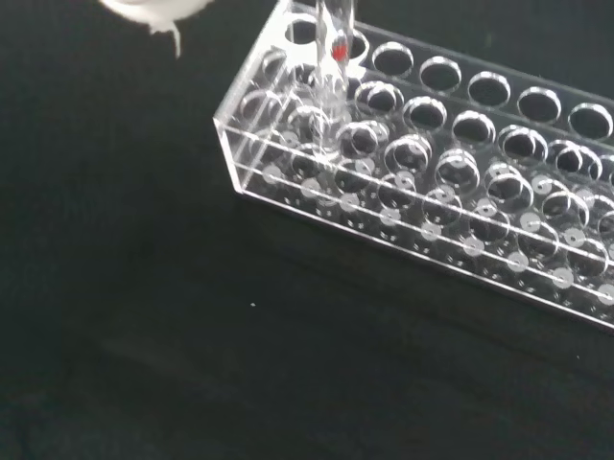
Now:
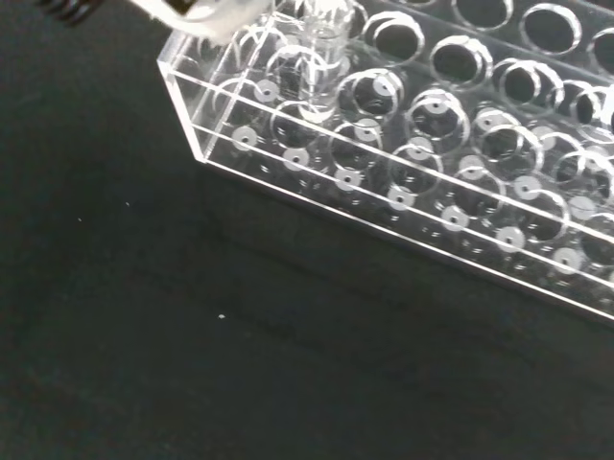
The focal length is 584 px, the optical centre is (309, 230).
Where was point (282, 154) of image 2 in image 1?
[300, 184]
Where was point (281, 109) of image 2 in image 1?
[299, 150]
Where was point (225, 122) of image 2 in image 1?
[258, 160]
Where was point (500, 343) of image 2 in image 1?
[468, 324]
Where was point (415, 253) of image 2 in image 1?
[402, 257]
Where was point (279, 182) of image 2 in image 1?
[298, 206]
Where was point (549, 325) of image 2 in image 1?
[506, 311]
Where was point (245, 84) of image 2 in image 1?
[273, 135]
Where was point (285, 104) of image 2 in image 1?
[302, 147]
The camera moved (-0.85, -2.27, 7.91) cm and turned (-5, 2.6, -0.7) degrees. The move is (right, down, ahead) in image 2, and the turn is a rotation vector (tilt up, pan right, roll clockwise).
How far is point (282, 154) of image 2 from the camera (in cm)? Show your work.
Match in image 1: (300, 184)
Lens distortion: small
Corrected for the turn = (300, 184) rotated by (5, -2.6, 0.7) degrees = (274, 132)
Disparity in y = 132 - 154 = -22 px
Pixels from centre = 132 - 230 = -98 px
Depth = (focal length * move down - pixels from centre * move ahead) / disparity = (584 * (-2.27) - (-98) * 7.91) / (-22) = (-1325.68 - (-775.18)) / (-22) = -550.5 / (-22) = 25.0 cm
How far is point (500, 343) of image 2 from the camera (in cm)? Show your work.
Match in image 1: (468, 324)
Lens distortion: small
Corrected for the turn = (468, 324) rotated by (5, -2.6, 0.7) degrees = (438, 273)
Disparity in y = 273 - 343 = -70 px
Pixels from centre = 273 - 230 = 43 px
Depth = (focal length * move down - pixels from centre * move ahead) / disparity = (584 * (-2.27) - 43 * 7.91) / (-70) = (-1325.68 - 340.13) / (-70) = -1665.81 / (-70) = 23.8 cm
